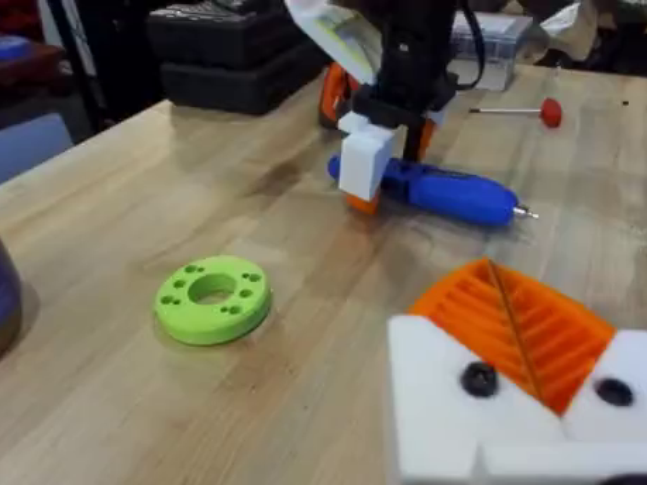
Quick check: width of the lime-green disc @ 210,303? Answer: 84 mm
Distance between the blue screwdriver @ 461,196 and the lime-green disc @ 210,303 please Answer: 246 mm
